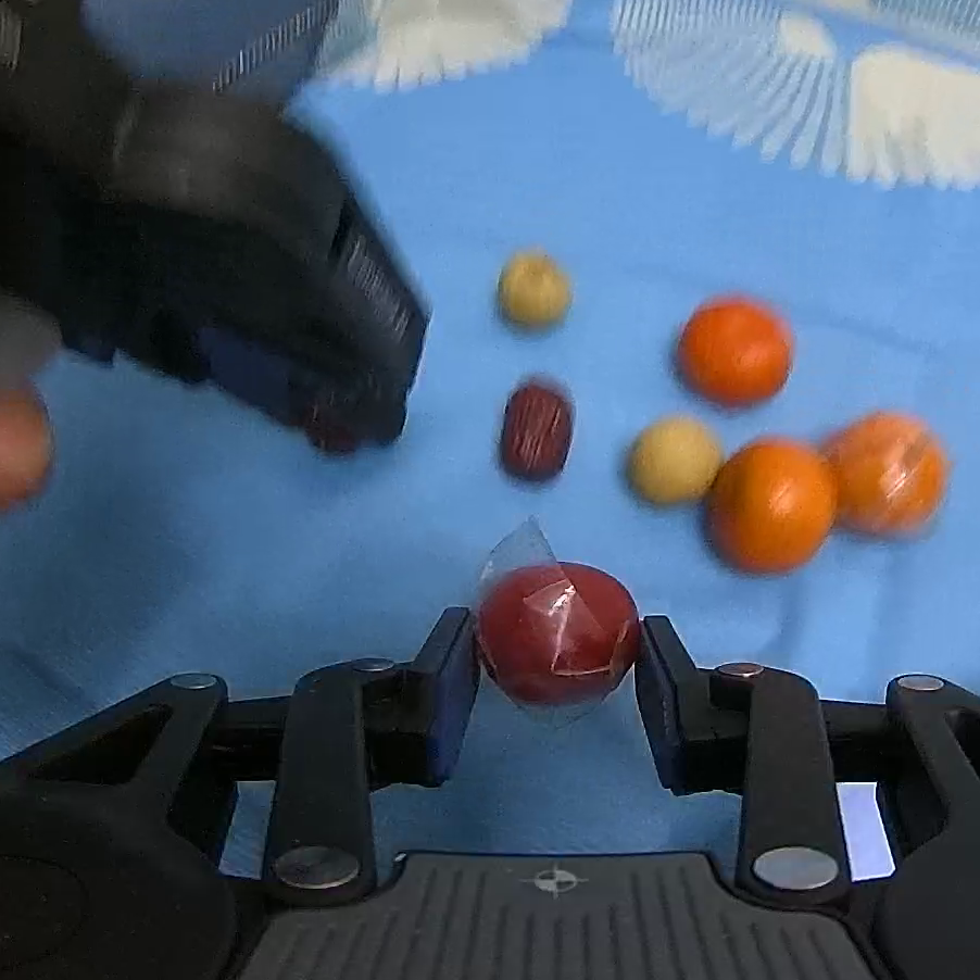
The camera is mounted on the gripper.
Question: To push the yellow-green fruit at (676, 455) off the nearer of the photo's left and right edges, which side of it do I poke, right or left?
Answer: Left.

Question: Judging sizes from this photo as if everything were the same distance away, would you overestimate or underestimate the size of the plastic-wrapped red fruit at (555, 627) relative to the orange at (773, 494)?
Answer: Overestimate.

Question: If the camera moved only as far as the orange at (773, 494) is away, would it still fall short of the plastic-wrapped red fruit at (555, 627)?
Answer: No.

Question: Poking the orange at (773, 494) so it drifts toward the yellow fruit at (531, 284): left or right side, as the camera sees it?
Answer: Right.

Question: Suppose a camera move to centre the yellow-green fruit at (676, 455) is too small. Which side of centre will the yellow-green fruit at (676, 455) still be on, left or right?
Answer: Right.

